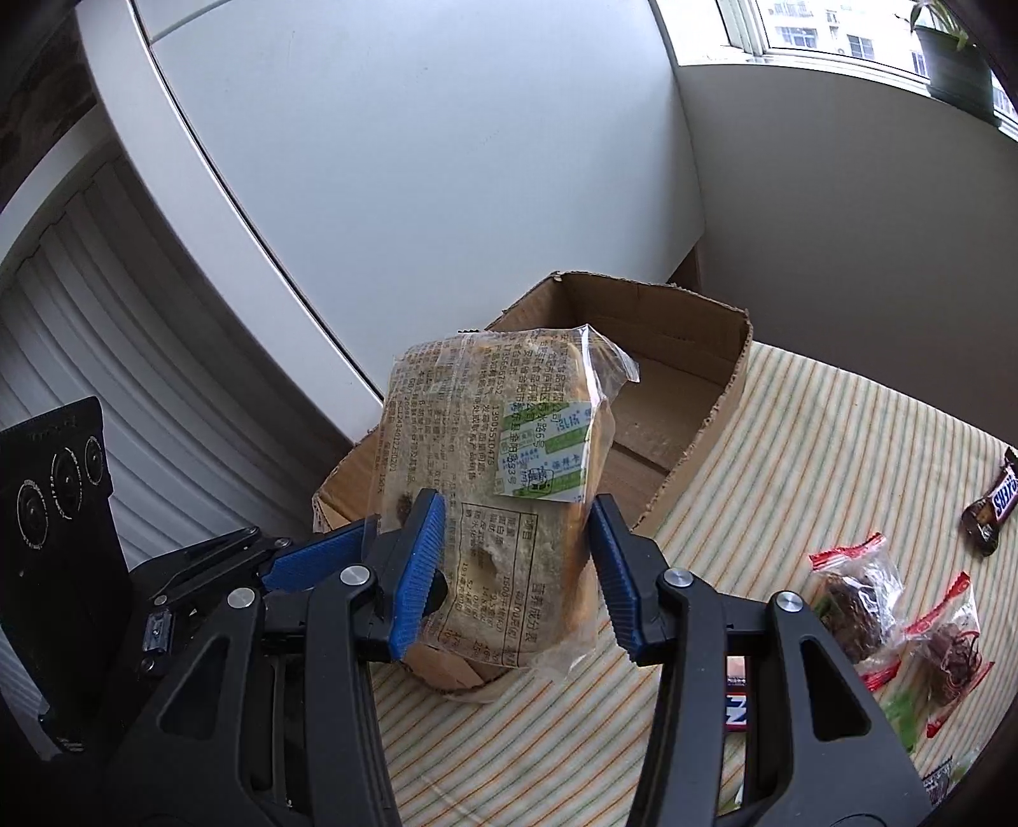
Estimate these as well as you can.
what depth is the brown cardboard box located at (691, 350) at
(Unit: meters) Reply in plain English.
About 0.252 m.
